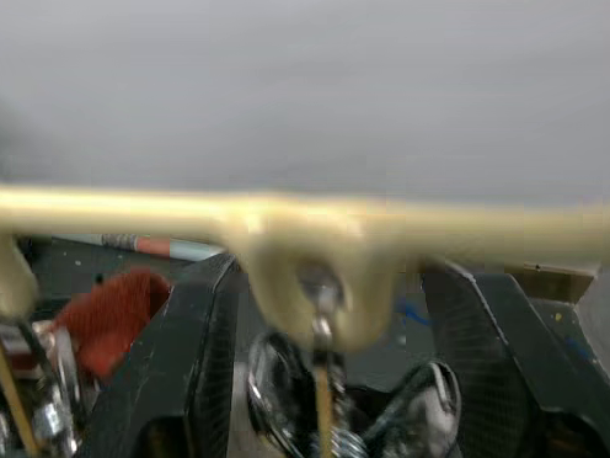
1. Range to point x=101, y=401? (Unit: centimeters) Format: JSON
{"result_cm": 6.3}
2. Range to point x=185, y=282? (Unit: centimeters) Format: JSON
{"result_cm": 8.0}
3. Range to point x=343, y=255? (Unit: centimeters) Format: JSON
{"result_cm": 7.9}
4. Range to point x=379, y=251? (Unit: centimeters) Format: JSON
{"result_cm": 7.8}
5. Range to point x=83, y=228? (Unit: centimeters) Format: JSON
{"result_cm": 8.1}
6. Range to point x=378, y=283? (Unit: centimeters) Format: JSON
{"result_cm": 8.1}
